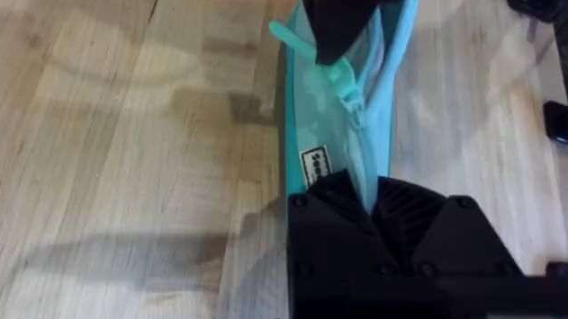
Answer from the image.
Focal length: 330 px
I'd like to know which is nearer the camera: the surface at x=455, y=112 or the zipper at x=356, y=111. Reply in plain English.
Between the zipper at x=356, y=111 and the surface at x=455, y=112, the nearer to the camera turns out to be the zipper at x=356, y=111.

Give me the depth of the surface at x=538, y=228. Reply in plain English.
The surface at x=538, y=228 is at a depth of 0.311 m.

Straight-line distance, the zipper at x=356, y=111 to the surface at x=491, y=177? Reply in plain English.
A string stretched from the zipper at x=356, y=111 to the surface at x=491, y=177 would measure 0.210 m.

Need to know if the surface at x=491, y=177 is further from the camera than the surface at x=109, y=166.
yep

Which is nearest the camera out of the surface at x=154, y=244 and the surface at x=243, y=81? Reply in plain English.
Measured from the camera, the closer of the surface at x=154, y=244 and the surface at x=243, y=81 is the surface at x=154, y=244.

